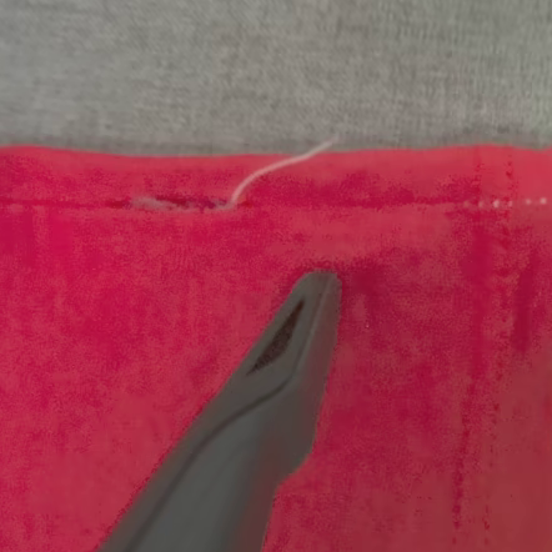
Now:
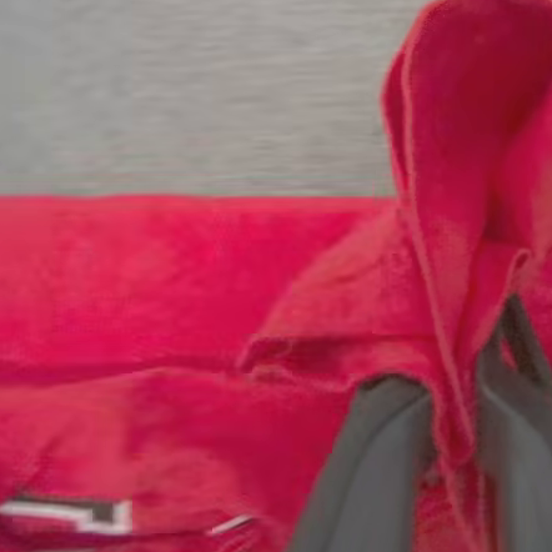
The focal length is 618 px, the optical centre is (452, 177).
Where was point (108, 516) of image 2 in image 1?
out of view
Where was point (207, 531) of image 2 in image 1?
out of view
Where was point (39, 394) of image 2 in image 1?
out of view
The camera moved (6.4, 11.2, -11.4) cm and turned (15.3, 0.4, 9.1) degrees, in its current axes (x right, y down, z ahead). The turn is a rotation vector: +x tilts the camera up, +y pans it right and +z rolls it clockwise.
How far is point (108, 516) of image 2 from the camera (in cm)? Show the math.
In image 1: out of view, so can't triangulate
Depth by eye ≈ 14.0 cm
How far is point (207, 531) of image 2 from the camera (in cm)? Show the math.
In image 1: out of view, so can't triangulate
Depth by eye ≈ 13.7 cm
